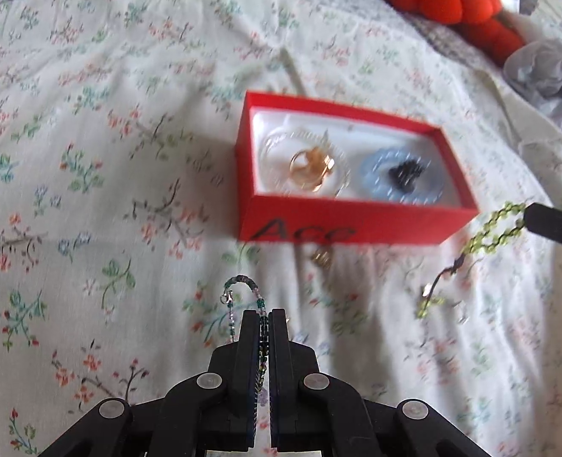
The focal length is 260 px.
From the viewpoint of this photo, the red box at 351,219 is 20.0 cm away.
Measured from the camera, the closer of the point at 86,270 and the point at 507,332 is the point at 86,270.
For the point at 287,68 versus the point at 146,119, the deeper object is the point at 287,68.
